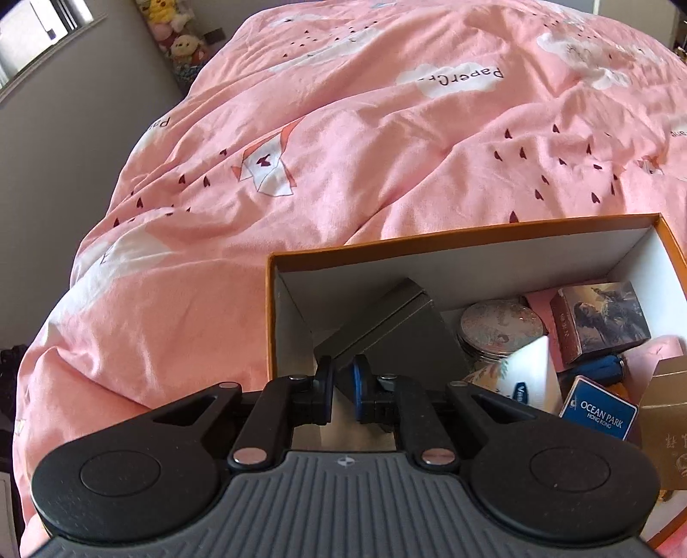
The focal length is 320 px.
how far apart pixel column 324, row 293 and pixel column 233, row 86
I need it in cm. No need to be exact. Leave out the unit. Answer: 48
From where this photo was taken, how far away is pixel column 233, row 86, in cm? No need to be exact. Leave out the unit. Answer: 46
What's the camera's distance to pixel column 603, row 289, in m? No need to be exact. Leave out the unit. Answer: 0.20
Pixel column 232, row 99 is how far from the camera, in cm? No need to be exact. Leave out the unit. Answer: 43
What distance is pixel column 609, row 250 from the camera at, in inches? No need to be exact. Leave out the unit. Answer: 7
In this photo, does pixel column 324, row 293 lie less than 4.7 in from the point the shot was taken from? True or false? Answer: False
